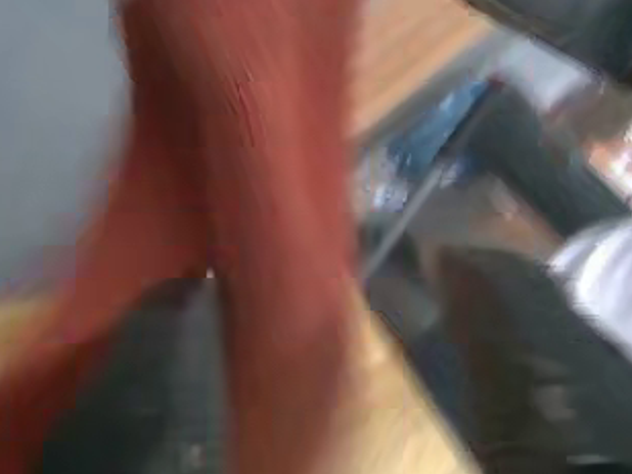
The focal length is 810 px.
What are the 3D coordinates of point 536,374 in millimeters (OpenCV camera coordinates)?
(21, 13, 77)

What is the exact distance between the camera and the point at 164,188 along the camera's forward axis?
105 millimetres

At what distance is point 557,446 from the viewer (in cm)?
7.1

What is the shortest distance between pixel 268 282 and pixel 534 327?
0.110 ft

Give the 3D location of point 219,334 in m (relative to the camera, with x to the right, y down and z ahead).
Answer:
(-0.011, 0.011, 0.096)

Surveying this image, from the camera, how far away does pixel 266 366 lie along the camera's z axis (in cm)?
10.3

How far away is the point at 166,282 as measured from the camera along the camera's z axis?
10.1 cm

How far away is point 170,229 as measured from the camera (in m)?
0.105

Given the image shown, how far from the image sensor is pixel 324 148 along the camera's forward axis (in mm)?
103

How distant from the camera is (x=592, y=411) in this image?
0.072m

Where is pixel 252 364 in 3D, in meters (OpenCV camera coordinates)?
(-0.008, 0.016, 0.102)

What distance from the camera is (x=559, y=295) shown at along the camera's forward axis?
8.8 cm

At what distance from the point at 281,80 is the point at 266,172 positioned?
0.012 m

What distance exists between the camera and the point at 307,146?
0.333 ft
